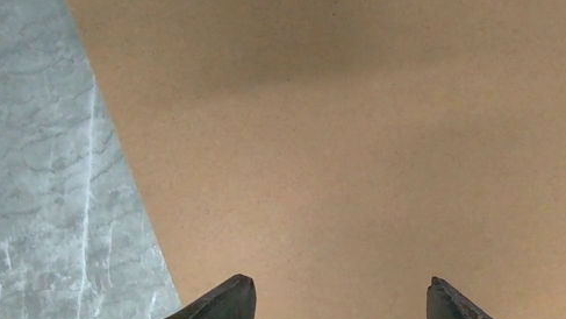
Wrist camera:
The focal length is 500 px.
Query: Does the TCP fall short of the brown backing board at <409, 112> after 6.2 cm along its heading?
Result: yes
Query: aim check on the brown backing board at <409, 112>, tolerance 2 cm
Result: no
